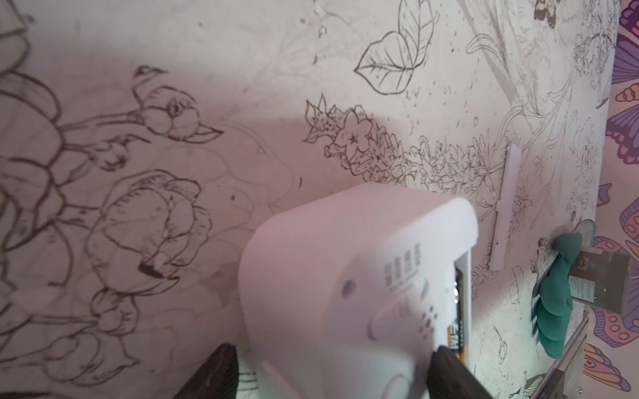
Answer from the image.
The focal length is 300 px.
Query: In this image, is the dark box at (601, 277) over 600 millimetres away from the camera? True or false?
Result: False
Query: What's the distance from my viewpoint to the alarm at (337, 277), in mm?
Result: That's 66 millimetres.
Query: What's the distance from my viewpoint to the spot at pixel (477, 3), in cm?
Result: About 17.9 centimetres.
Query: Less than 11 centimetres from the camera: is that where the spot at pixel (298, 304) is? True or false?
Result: True
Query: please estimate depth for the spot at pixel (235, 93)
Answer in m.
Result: Estimated at 0.094 metres.
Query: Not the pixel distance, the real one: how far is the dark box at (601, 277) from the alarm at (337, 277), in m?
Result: approx 0.439 metres
